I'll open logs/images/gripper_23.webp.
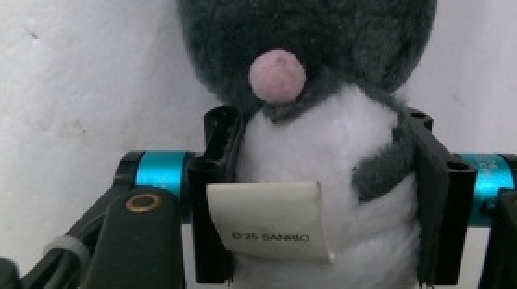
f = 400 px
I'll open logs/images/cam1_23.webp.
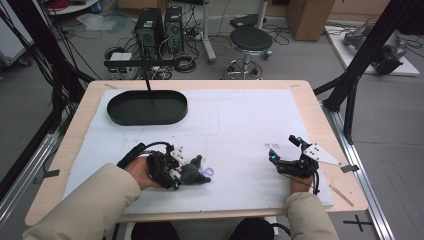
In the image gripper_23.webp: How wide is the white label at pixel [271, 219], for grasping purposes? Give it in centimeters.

2.1

